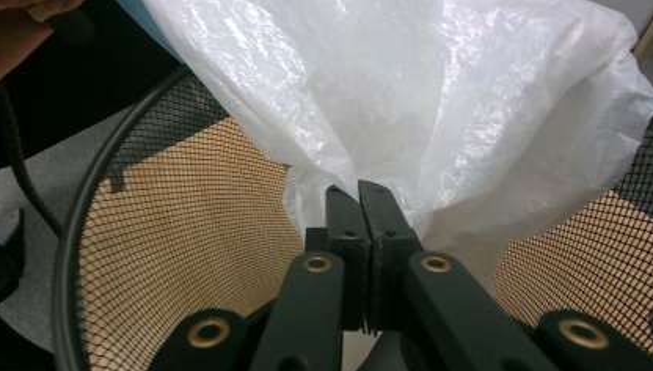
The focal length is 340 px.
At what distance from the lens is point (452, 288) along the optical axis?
0.061 metres

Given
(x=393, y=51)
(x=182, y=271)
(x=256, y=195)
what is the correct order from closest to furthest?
(x=393, y=51) < (x=182, y=271) < (x=256, y=195)

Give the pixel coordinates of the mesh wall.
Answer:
[189, 227]

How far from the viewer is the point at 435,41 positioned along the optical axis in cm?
13.7

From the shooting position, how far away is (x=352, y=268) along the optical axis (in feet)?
0.261

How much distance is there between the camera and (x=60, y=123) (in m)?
1.265

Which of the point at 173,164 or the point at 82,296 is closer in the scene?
the point at 82,296

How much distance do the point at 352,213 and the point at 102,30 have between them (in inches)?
55.35

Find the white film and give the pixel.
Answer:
[432, 99]

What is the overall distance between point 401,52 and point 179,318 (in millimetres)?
379

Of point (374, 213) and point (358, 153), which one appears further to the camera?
point (358, 153)

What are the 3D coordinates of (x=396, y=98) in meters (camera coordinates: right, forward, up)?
(0.026, 0.130, 0.033)

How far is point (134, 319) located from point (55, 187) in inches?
51.35

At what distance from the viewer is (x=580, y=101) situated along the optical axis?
132 mm

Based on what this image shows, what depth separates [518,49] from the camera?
4.90 inches

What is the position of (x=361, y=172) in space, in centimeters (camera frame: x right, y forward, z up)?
(1.3, 12.5, 0.5)

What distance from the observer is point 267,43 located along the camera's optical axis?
118 millimetres

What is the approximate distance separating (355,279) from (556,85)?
10.5cm

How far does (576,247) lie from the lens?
1.180 ft
